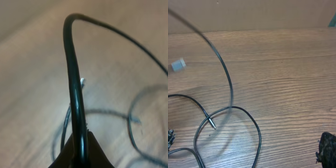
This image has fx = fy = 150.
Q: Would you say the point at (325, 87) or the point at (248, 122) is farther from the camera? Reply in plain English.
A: Between the point at (325, 87) and the point at (248, 122), the one lying at greater depth is the point at (325, 87).
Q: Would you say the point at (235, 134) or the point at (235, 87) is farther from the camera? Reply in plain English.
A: Between the point at (235, 134) and the point at (235, 87), the one lying at greater depth is the point at (235, 87).
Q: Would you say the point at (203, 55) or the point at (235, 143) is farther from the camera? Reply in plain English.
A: Between the point at (203, 55) and the point at (235, 143), the one lying at greater depth is the point at (203, 55).
